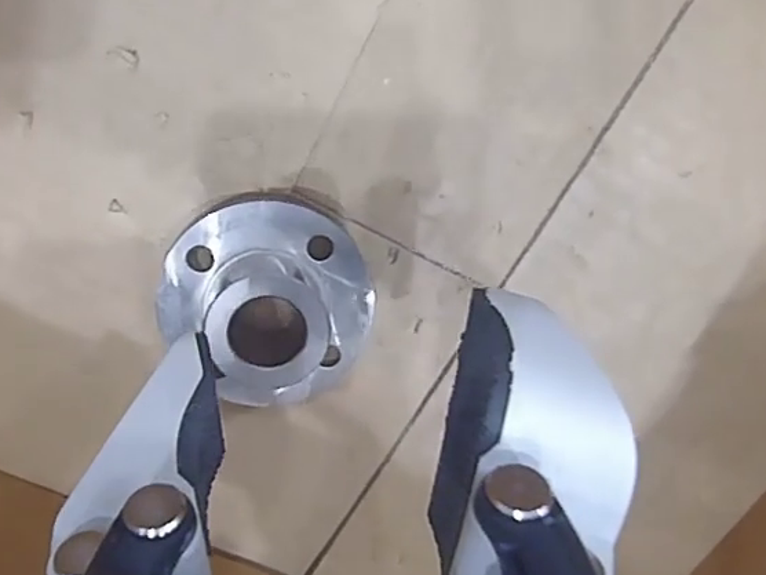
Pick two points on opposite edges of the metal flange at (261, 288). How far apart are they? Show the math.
True span ≈ 5.3 cm
Edges: (195, 222), (345, 373)
Span in pixels = √((345 - 195)² + (373 - 222)²) = 213 px
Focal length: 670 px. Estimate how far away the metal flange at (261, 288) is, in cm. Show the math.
Depth = focal length · true span / span in pixels = 670 · 5.3 / 213 = 16.7 cm
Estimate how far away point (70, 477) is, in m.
0.19
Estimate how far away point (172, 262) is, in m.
0.16
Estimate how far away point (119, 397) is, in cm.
18.4
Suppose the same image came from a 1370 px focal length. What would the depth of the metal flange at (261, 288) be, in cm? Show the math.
Depth = focal length · true span / span in pixels = 1370 · 5.3 / 213 = 34.1 cm
